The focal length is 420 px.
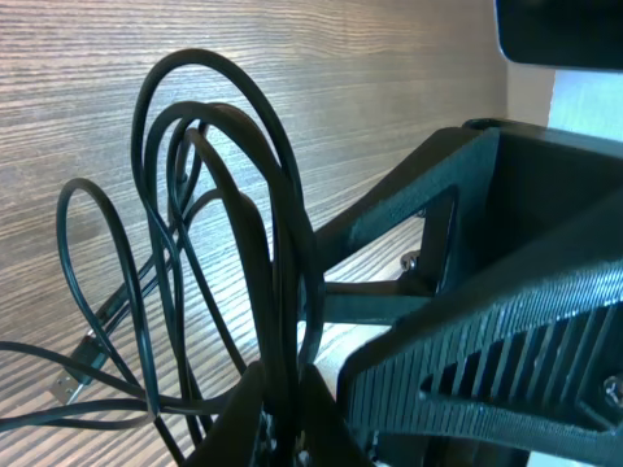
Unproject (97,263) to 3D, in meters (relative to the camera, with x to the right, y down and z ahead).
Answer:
(-0.120, 0.017, 0.229)

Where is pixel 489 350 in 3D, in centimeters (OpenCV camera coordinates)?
(3.5, 2.3, 8.5)

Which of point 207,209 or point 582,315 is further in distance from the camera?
point 207,209

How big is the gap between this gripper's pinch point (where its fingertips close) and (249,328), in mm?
236

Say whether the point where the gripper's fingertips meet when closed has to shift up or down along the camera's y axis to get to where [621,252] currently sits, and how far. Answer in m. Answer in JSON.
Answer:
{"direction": "up", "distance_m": 0.031}

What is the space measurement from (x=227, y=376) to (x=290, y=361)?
0.251m

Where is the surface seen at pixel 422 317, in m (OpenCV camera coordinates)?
(0.021, 0.016, 0.081)

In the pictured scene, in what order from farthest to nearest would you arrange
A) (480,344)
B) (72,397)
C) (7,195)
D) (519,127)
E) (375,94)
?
(375,94) > (72,397) > (7,195) > (519,127) > (480,344)

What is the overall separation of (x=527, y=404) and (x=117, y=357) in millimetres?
208

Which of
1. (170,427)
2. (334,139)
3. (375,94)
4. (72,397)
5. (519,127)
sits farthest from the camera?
(375,94)

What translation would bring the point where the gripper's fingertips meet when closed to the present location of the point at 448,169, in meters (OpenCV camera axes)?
(0.045, -0.052, 0.025)

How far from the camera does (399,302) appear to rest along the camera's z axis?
0.132m

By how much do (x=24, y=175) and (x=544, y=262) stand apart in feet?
0.724

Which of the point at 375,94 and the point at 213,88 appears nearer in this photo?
the point at 213,88

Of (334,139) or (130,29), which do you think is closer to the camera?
(130,29)

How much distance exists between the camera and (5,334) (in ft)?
0.645

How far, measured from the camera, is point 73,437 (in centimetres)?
22.6

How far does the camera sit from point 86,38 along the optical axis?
0.702ft

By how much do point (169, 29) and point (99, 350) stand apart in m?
0.194

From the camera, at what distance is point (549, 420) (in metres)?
0.091

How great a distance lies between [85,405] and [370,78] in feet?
1.207

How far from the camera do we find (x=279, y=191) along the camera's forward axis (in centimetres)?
8.7

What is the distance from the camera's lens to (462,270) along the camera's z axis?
13.7 centimetres

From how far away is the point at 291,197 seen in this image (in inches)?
3.43

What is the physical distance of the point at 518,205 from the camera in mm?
124

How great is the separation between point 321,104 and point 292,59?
48mm

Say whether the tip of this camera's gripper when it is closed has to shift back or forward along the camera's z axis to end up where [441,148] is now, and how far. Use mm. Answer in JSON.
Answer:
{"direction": "forward", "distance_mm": 29}
